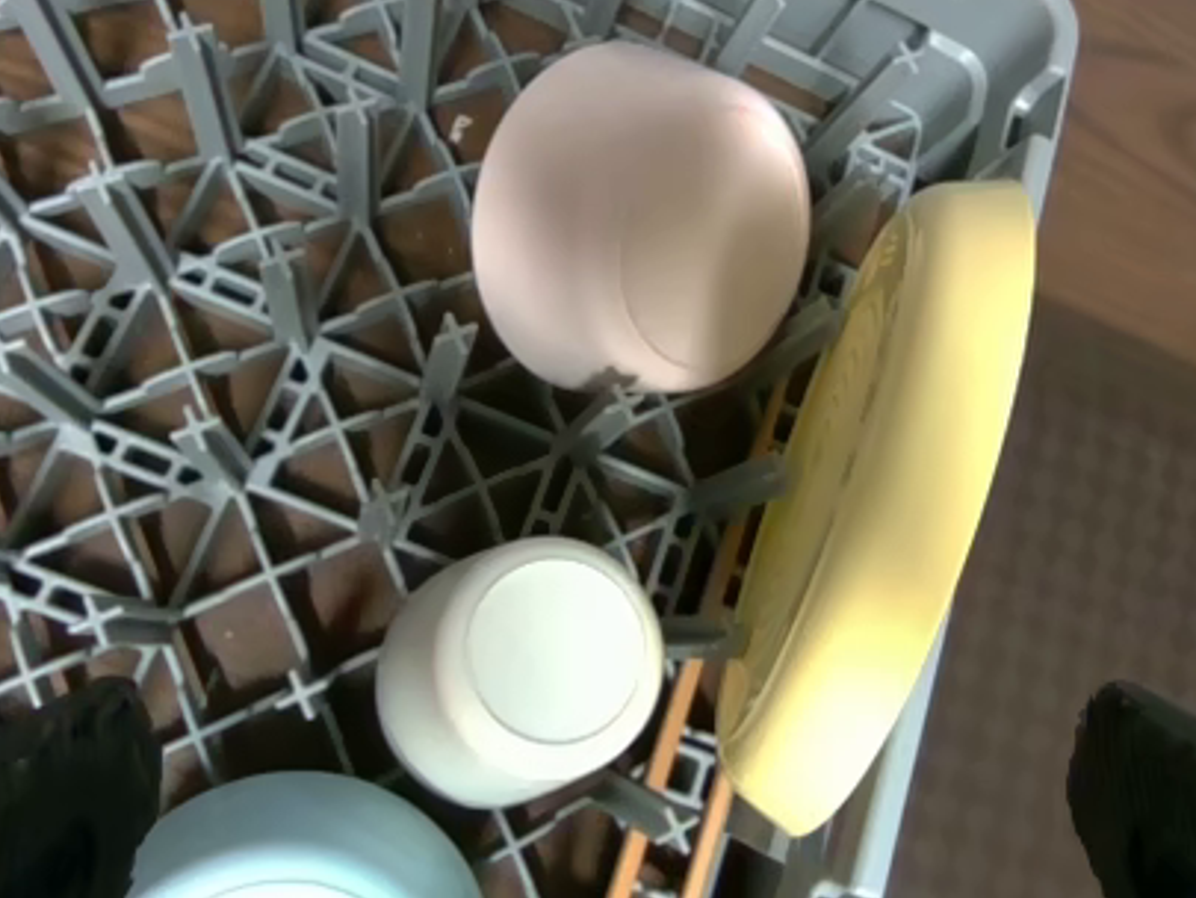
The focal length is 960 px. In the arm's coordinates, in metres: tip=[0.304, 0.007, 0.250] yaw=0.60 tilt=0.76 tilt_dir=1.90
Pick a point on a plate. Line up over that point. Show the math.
Plate: at (893, 515)
Spot straight below the gripper: (448, 693)
Offset right in the image ≈ 0.079 m
Offset up in the image ≈ 0.036 m
Image right, in the arm's axes = (cos(yaw), sin(yaw)) = (cos(0.60), sin(0.60)) = (0.825, 0.565)
Image up, in the arm's axes = (-sin(yaw), cos(yaw)) = (-0.565, 0.825)
Move = offset right × image right + offset up × image up = 0.079 × (0.825, 0.565) + 0.036 × (-0.565, 0.825) = (0.045, 0.074) m
Target = tip + move = (0.304, 0.007) + (0.045, 0.074) = (0.349, 0.081) m
Length of the move = √(0.045² + 0.074²) = 0.087 m
Lined up before moving (within 0.02 m)? 0.087 ≥ 0.02, so no
